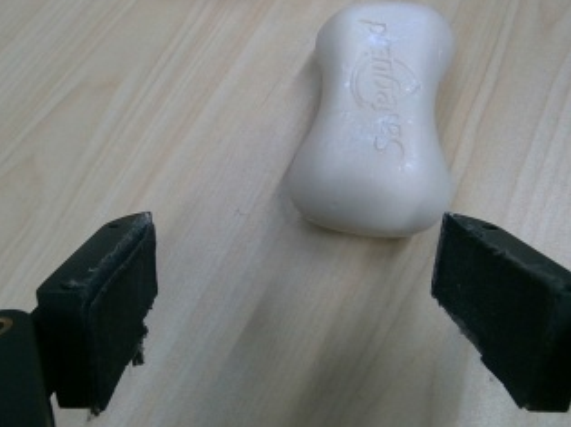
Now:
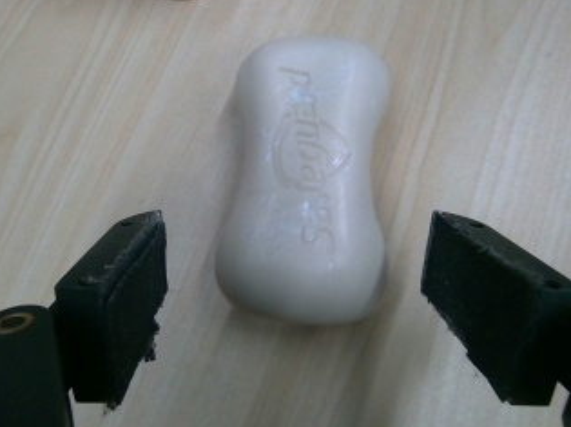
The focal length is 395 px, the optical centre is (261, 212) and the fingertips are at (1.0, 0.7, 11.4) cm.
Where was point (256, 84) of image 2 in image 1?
[337, 33]
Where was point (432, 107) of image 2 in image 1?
[490, 75]
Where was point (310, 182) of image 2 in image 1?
[383, 104]
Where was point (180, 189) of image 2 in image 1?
[256, 132]
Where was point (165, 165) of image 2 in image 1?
[244, 113]
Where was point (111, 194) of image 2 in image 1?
[194, 134]
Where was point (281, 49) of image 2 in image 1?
[362, 7]
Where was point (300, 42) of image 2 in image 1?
[378, 3]
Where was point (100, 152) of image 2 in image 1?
[187, 101]
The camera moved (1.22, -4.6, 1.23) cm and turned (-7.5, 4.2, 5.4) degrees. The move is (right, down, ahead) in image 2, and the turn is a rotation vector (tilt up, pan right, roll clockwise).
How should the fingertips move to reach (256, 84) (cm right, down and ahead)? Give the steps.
Same point in image 1: (337, 33)
Lens distortion: small
With the camera's turn undone = (337, 33) rotated by (7.5, -4.2, -5.4) degrees = (291, -37)
Parallax in y = -37 - 84 = -121 px
Pixels from centre = -37 - 212 = -249 px
Depth = (focal length * move down - pixels from centre * move ahead) / parallax = (395 * (-4.6) - (-249) * 1.23) / (-121) = (-1817 - (-306.27)) / (-121) = -1510.73 / (-121) = 12.5 cm
Right of the camera = (x - centre x) * depth / focal length = (256 - 261) * 12.5 / 395 = -0.2 cm
Down from the camera = (y - centre y) * depth / focal length = (84 - 212) * 12.5 / 395 = -4.1 cm
From the fingertips = (right, down, depth) - fingertips = (-0.2, -4.1, 12.5) - (1.0, 0.7, 11.4) = (-1.2, -4.8, 1.1) cm
Between the fingers? no
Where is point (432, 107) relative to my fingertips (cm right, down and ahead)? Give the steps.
Same point in image 1: (490, 75)
Lens distortion: small
With the camera's turn undone = (490, 75) rotated by (7.5, -4.2, -5.4) degrees = (448, 0)
Parallax in y = 0 - 107 = -107 px
Pixels from centre = 0 - 212 = -212 px
Depth = (focal length * move down - pixels from centre * move ahead) / parallax = (395 * (-4.6) - (-212) * 1.23) / (-107) = (-1817 - (-260.76)) / (-107) = -1556.24 / (-107) = 14.5 cm
Right of the camera = (x - centre x) * depth / focal length = (432 - 261) * 14.5 / 395 = 6.3 cm
Down from the camera = (y - centre y) * depth / focal length = (107 - 212) * 14.5 / 395 = -3.9 cm
From the fingertips = (right, down, depth) - fingertips = (6.3, -3.9, 14.5) - (1.0, 0.7, 11.4) = (5.3, -4.6, 3.1) cm
Between the fingers? no
